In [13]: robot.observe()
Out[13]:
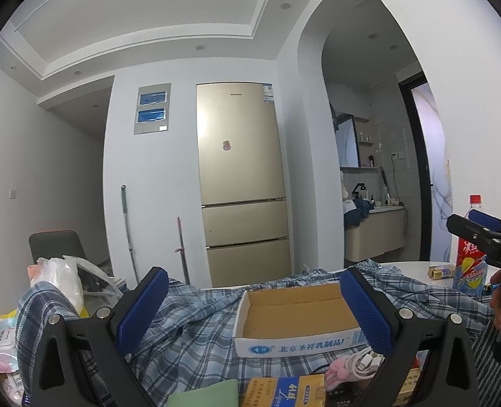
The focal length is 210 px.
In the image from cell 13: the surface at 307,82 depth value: 4.7 ft
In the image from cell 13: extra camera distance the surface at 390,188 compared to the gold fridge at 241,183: 2.3 ft
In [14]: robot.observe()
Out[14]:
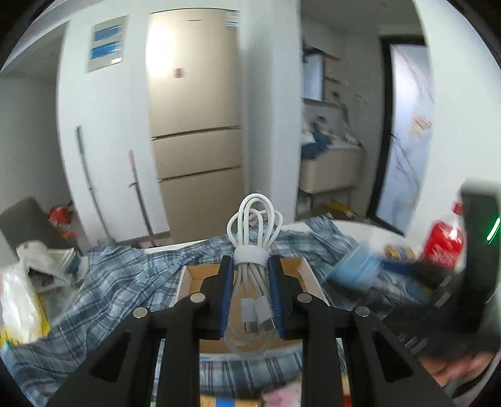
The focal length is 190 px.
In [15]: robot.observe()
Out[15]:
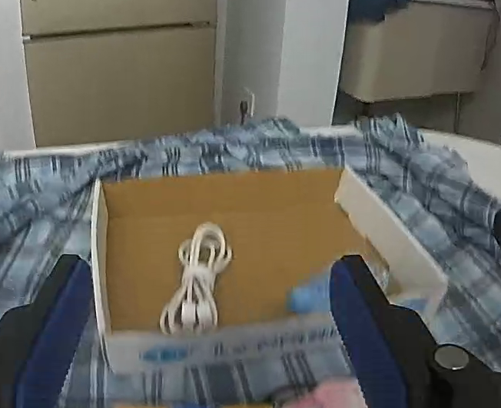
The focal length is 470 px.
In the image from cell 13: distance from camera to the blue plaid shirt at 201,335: 1.0 ft
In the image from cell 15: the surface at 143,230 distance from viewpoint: 1.3 ft
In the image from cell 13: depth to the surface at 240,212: 4.1 ft
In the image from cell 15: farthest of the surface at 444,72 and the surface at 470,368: the surface at 444,72
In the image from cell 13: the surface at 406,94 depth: 5.0 ft
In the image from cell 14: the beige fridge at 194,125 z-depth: 3.2 ft
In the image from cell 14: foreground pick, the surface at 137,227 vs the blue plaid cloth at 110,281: the blue plaid cloth at 110,281
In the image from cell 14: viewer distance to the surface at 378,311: 0.9 ft
